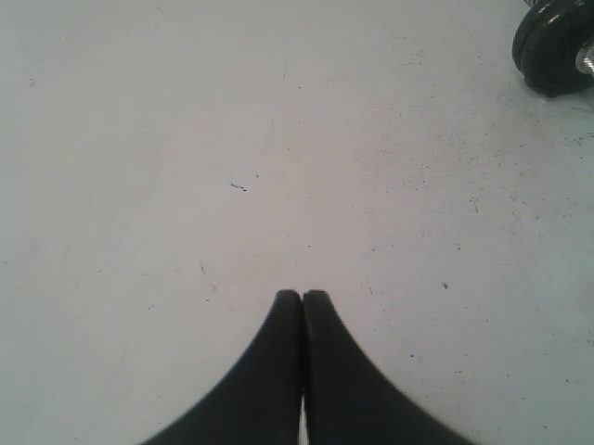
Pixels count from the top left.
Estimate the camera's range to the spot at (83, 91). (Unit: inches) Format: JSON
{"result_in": 16.0}
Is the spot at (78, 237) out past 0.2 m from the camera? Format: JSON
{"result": true}
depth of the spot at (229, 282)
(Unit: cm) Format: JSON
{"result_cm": 26.7}
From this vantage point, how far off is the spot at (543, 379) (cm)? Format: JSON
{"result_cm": 22.3}
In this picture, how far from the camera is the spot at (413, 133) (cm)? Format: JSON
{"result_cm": 34.1}
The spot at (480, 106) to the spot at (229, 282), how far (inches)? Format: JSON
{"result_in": 9.4}
